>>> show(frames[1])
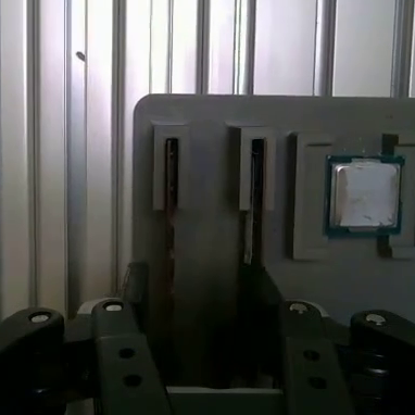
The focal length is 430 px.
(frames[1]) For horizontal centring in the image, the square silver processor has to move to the left.
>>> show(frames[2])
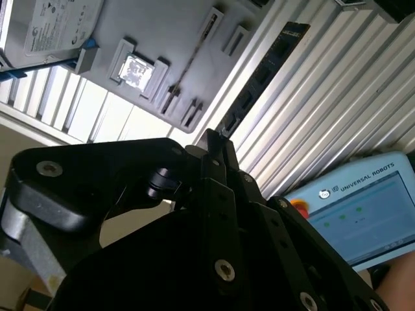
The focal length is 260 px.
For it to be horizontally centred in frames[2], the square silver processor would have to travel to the right.
